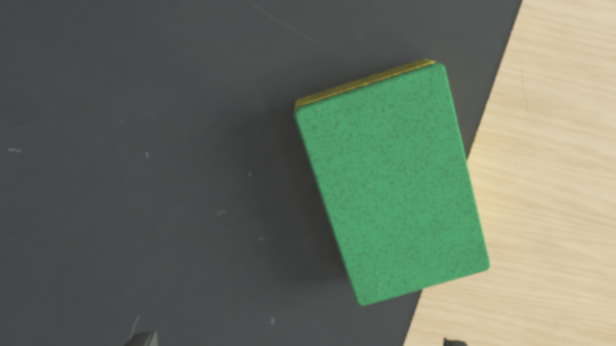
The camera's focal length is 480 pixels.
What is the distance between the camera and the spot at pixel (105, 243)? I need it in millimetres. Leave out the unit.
243
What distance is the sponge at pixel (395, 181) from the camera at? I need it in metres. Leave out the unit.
0.206
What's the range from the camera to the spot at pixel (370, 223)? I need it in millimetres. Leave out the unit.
211
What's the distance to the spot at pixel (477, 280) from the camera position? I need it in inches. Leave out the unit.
9.9
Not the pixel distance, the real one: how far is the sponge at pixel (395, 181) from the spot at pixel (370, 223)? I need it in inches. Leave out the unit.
0.9
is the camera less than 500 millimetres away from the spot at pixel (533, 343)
yes
